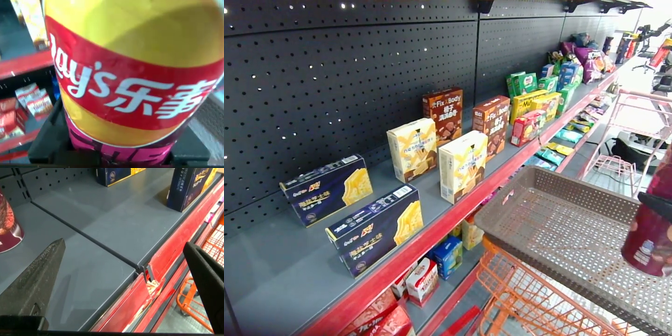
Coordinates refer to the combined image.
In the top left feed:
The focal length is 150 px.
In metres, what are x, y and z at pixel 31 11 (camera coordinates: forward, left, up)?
(0.346, 0.190, 0.174)

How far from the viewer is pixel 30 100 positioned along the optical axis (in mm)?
656

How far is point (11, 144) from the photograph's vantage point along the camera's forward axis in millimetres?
661

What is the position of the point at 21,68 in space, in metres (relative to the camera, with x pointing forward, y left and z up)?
(0.411, 0.256, 0.043)

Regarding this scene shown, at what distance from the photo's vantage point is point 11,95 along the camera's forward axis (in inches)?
28.22

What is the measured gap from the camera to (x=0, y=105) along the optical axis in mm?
623

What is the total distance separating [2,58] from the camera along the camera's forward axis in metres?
0.386

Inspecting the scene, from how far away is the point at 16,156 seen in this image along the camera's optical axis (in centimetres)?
91.5

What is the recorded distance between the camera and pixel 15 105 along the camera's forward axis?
635mm

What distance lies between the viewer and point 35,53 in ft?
1.350
